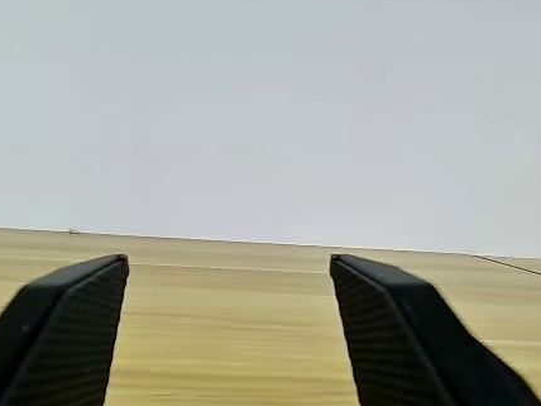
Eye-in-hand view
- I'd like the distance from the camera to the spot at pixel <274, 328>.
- Maybe 0.358 m.
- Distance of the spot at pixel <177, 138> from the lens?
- I'd estimate 0.694 m.
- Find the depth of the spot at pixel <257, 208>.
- Its depth is about 0.734 m.
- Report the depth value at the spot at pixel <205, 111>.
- Approximately 0.693 m.
